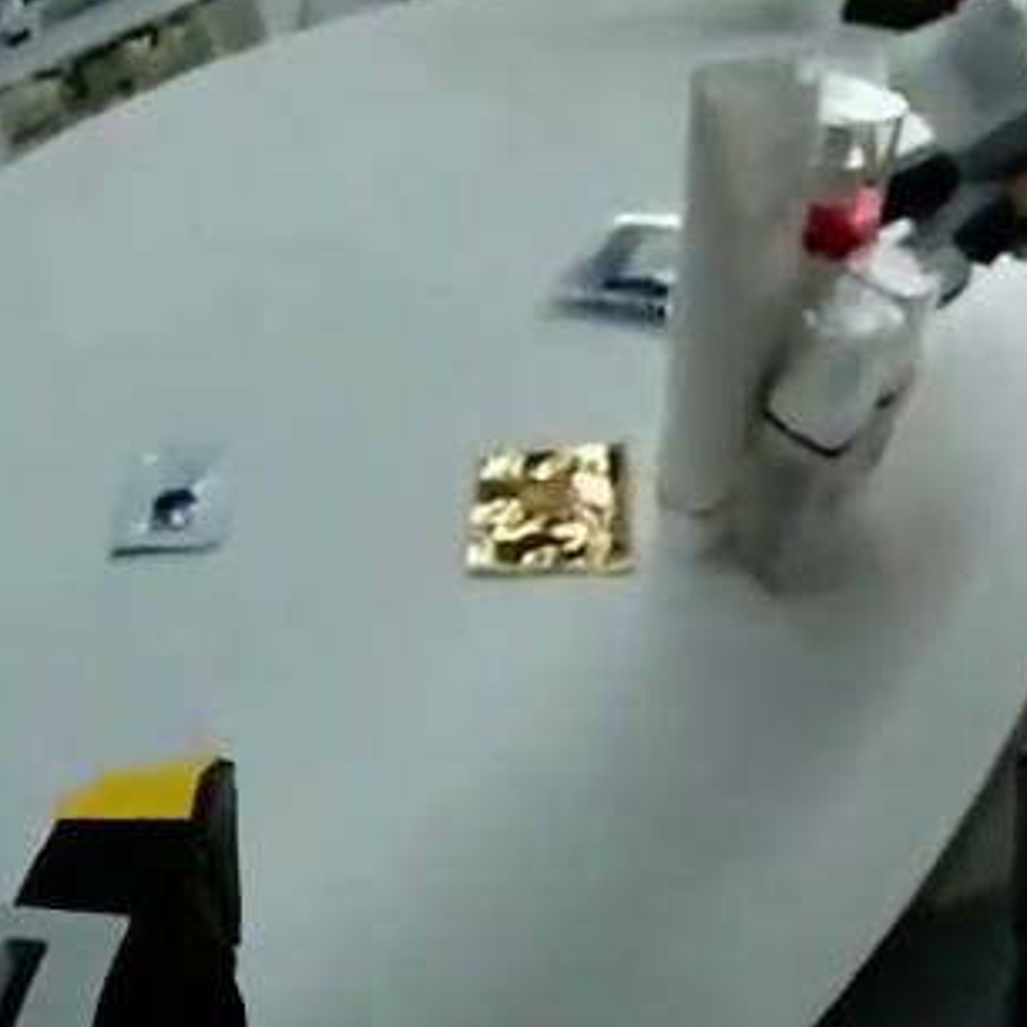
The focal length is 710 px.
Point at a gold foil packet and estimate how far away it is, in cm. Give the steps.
Location: (552, 508)
Opposite edges: (471, 508), (629, 508)
Apparent span = 629 - 471 = 158 px
Actual span ≈ 6.4 cm
Depth = focal length × actual span / apparent span = 710 × 6.4 / 158 = 28.8 cm
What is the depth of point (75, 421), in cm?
31.8
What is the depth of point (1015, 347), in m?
0.37
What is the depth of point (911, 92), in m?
0.27
